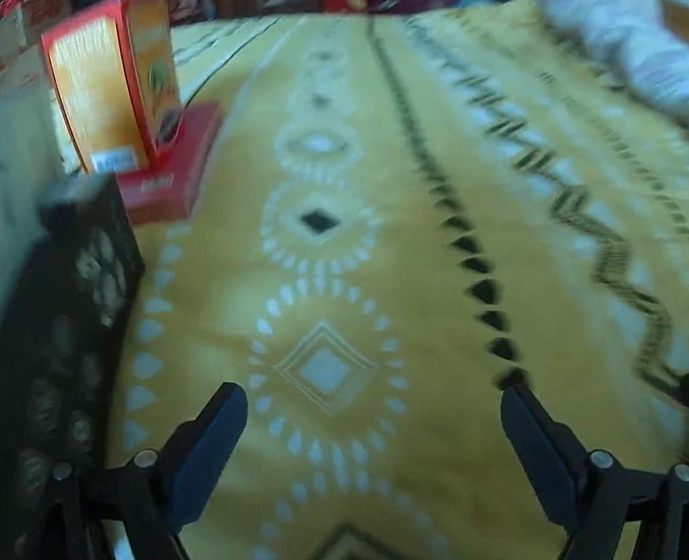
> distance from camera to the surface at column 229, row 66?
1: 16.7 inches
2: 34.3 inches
1
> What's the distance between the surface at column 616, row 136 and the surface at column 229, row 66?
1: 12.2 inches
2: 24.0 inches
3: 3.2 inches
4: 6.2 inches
2
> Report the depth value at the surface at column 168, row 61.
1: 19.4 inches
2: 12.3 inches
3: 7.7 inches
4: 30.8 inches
3
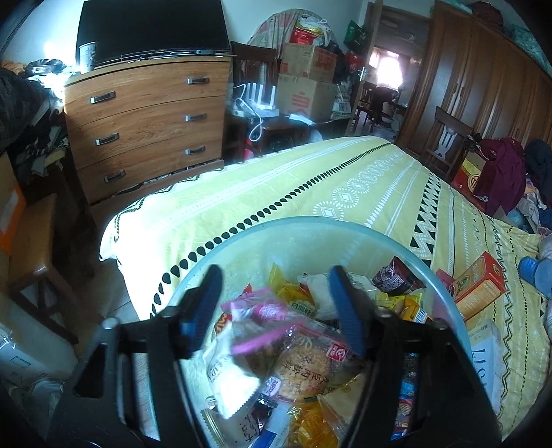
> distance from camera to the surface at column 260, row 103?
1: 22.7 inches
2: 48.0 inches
2
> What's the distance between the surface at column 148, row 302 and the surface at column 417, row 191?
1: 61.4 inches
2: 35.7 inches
2
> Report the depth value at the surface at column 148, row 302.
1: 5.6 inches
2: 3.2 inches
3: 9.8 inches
3
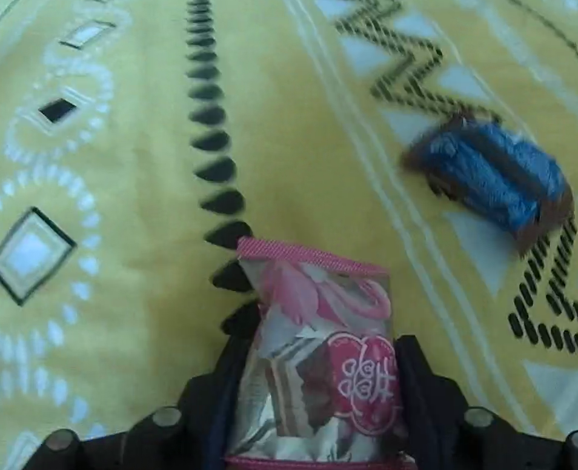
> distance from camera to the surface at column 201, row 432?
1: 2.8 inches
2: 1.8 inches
1
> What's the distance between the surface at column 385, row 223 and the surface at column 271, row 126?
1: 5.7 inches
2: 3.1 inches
2
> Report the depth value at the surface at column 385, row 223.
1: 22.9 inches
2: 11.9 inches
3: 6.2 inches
3
